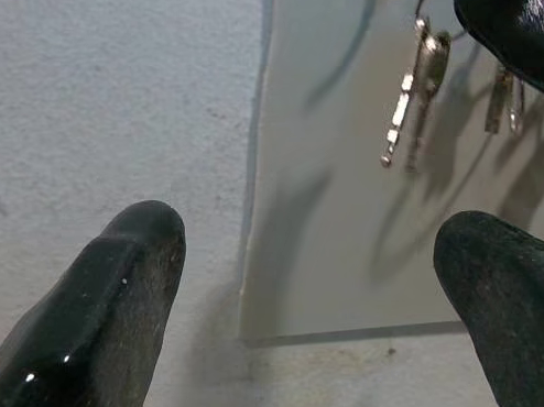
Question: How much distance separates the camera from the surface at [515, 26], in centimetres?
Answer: 13.4 cm

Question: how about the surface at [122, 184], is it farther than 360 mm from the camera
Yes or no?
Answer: no

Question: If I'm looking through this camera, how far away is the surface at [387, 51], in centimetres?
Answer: 19.3 cm

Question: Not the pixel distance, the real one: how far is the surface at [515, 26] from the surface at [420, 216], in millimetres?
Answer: 110 mm

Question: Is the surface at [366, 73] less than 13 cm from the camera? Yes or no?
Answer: no

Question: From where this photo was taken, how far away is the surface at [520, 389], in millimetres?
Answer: 73 mm

